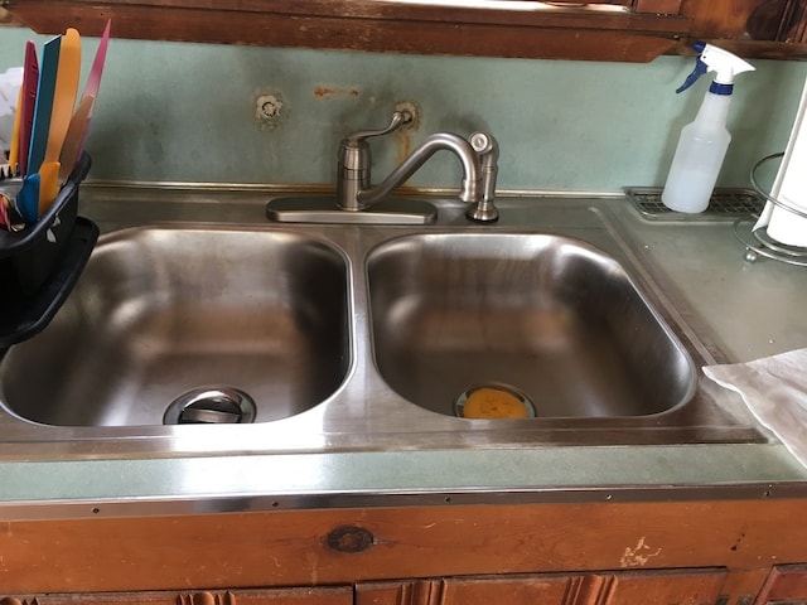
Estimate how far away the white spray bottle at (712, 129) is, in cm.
119.0
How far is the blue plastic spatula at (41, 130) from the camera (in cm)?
82.1
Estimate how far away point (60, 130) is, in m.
0.85
